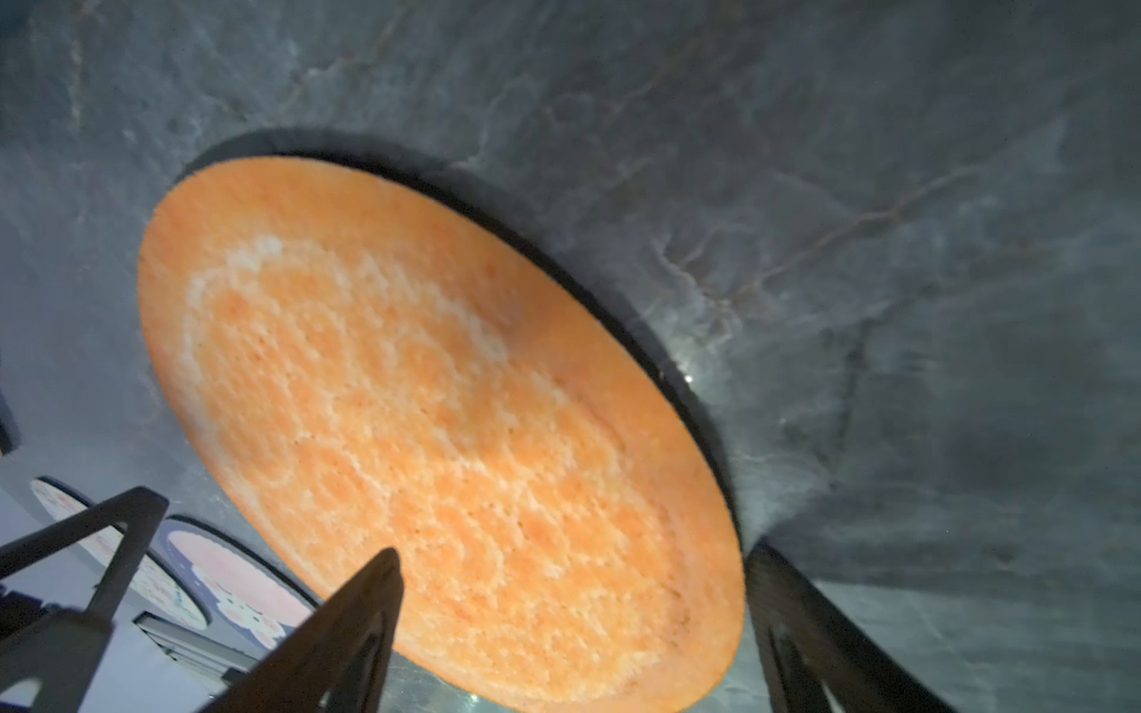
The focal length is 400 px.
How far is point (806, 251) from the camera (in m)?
0.061
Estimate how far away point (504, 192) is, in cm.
7.3
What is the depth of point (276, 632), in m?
0.288
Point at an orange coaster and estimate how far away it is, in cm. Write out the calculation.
Position in the image: (406, 399)
Opposite edges: (166, 198), (715, 684)
Size in the image = sqrt((715 - 166)**2 + (684 - 198)**2) = 733 px
Physical size ~ 19.0 cm
Depth = focal length * physical size / size in the image = 400 * 19.0 / 733 = 10.4 cm
